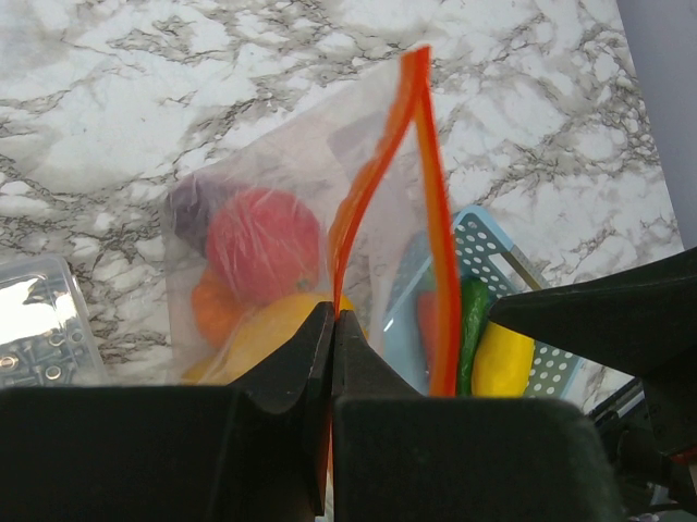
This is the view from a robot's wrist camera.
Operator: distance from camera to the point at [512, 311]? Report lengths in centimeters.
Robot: about 18.8 cm
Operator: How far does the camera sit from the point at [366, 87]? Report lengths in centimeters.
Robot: about 44.4 cm
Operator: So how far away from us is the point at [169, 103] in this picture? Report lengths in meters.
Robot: about 0.362 m
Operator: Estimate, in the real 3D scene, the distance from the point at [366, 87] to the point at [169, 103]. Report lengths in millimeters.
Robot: about 196 mm
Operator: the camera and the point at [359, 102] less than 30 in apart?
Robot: yes
